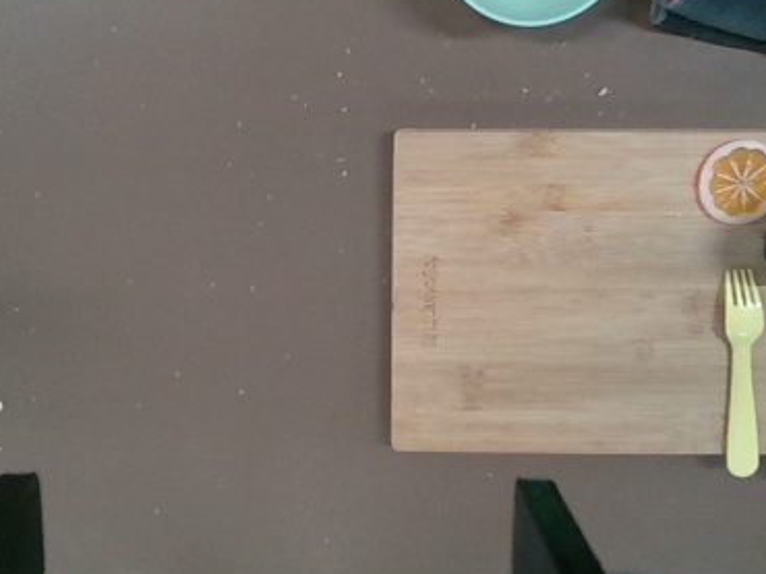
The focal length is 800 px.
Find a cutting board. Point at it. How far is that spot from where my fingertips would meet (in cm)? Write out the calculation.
Where the fingertips would meet: at (285, 498), depth ≈ 16.4 cm
Cutting board: at (580, 289), depth ≈ 55.9 cm
Forward = object depth − fingertip depth = 55.9 − 16.4 = 39.5 cm
Right of the fingertips ≈ 18.0 cm
Down from the fingertips ≈ -0.2 cm
Distance = √(forward² + right² + down²) = √(39.5² + 18.0² + (-0.2)²) = 43.4 cm
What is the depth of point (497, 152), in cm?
54.1
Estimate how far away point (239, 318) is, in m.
0.592
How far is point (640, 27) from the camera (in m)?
0.532
